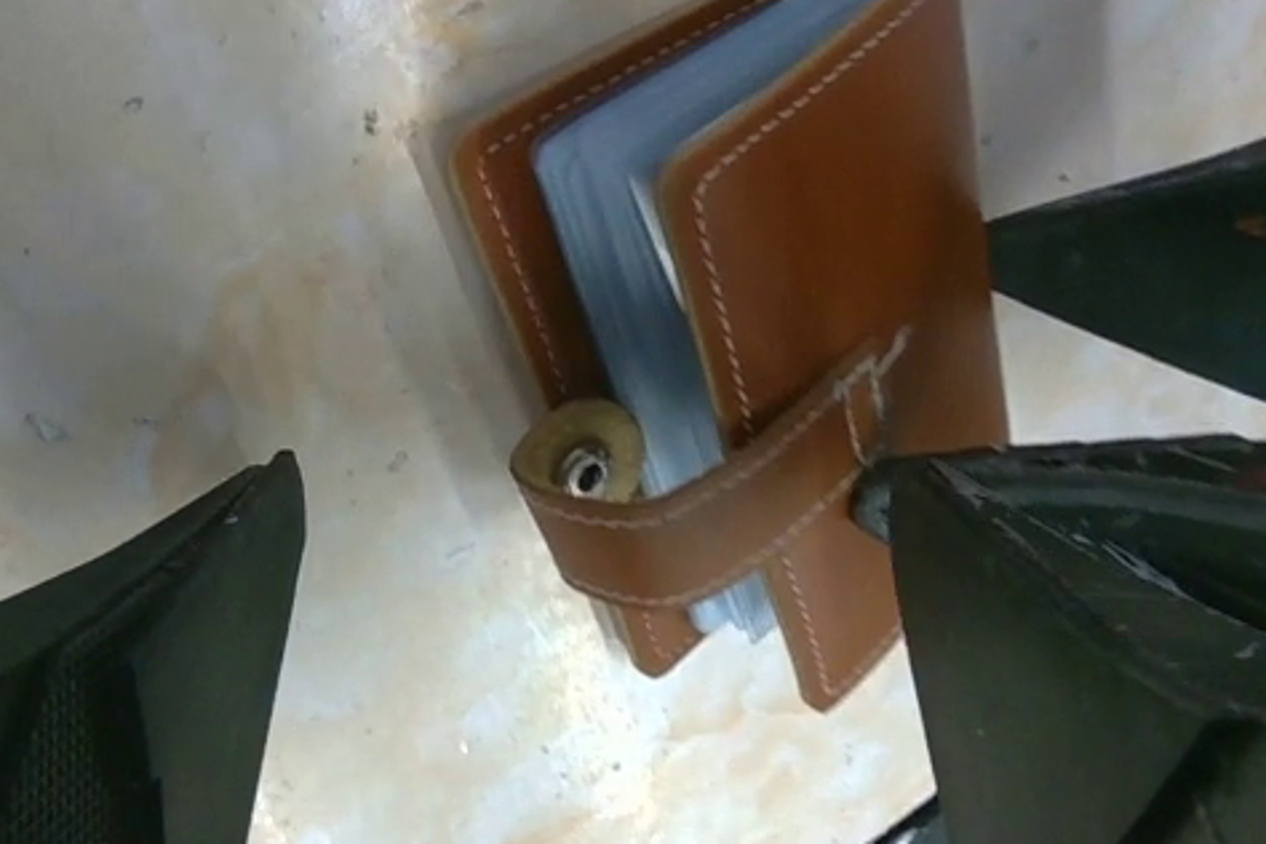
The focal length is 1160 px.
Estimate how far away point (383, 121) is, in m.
0.147
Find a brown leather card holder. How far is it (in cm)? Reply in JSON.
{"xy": [821, 217], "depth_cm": 14.8}
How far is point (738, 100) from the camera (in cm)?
14.6
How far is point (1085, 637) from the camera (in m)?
0.089
